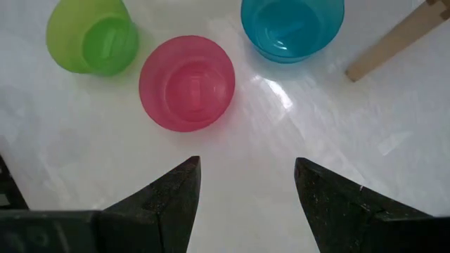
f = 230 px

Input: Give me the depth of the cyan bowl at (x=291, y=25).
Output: approximately 313 mm
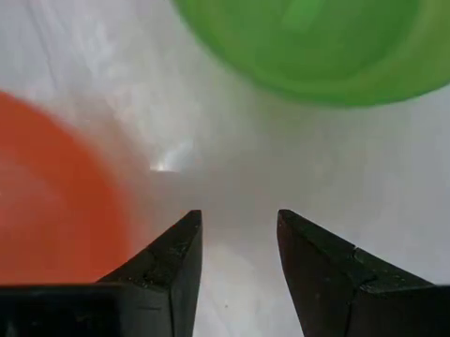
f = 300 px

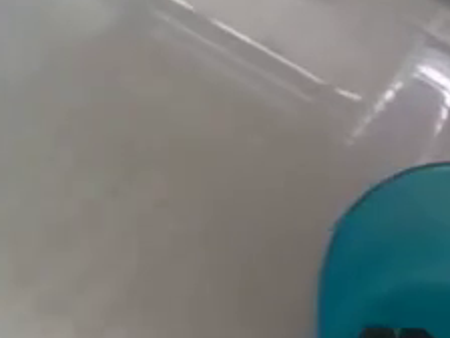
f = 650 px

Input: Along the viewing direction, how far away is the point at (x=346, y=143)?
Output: approximately 294 mm
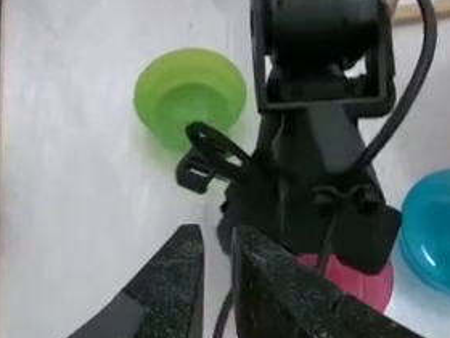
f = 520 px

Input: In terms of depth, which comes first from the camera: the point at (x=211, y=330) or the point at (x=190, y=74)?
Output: the point at (x=211, y=330)
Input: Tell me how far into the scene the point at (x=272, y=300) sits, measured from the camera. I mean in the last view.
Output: approximately 78 mm
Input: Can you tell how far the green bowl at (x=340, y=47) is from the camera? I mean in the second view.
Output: approximately 130 mm
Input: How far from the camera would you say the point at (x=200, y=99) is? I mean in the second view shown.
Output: approximately 135 mm
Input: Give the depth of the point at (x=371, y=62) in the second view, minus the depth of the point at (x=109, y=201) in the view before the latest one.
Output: -117 mm
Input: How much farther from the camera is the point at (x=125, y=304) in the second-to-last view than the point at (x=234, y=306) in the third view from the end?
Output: 76 mm
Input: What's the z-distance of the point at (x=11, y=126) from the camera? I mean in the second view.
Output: approximately 135 mm
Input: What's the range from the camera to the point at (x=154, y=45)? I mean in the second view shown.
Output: approximately 133 mm
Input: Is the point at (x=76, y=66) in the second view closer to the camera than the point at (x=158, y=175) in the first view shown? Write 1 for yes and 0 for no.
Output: 1
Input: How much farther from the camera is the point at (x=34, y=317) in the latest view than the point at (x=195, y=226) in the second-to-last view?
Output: 265 mm
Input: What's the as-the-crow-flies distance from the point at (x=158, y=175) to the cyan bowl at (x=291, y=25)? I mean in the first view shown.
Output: approximately 284 mm
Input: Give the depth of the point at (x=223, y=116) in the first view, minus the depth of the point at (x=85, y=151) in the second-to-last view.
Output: 65 mm
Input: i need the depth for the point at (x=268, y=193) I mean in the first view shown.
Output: approximately 311 mm
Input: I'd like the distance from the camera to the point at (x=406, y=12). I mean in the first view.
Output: approximately 308 mm
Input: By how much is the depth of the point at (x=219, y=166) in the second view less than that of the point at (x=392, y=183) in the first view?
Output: 156 mm
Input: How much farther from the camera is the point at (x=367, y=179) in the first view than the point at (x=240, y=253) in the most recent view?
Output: 201 mm
